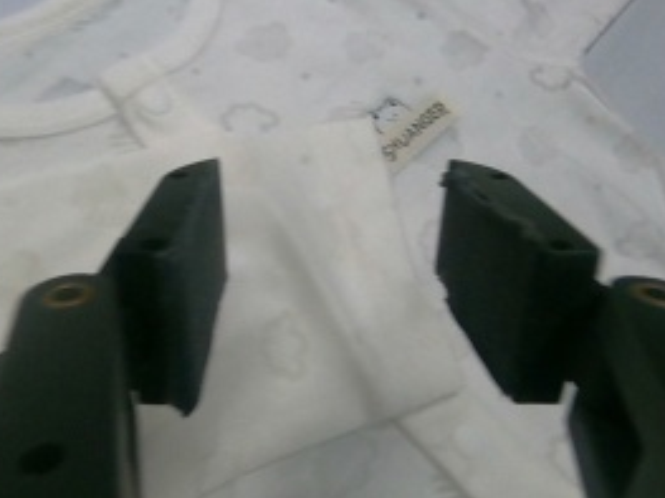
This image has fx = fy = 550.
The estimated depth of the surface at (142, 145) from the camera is 6 in.
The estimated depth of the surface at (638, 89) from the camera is 9 in.
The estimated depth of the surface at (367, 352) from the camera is 6 in.
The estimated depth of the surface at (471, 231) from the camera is 4 in.
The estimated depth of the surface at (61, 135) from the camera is 6 in.
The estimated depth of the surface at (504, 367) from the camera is 4 in.
